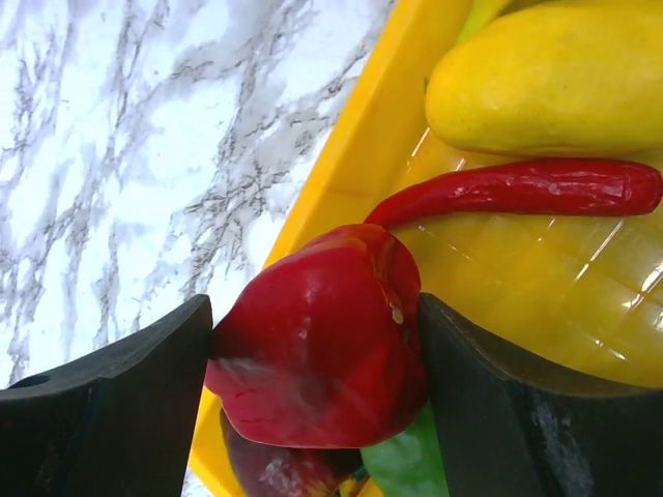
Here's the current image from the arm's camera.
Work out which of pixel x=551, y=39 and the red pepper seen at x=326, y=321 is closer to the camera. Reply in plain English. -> The red pepper seen at x=326, y=321 is nearer the lens.
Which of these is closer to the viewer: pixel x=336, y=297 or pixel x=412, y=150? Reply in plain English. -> Going with pixel x=336, y=297.
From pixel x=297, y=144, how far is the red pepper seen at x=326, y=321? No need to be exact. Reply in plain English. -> It comes to 17 centimeters.
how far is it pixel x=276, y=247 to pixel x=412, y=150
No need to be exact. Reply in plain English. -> 9 centimeters
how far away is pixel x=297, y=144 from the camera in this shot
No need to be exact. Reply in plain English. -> Somewhere near 26 centimeters.
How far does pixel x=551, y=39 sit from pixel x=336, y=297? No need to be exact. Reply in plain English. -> approx 12 centimeters
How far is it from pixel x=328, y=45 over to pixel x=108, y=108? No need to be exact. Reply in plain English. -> Close to 21 centimeters.
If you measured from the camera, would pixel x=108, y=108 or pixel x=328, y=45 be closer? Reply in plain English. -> Should be pixel x=328, y=45.
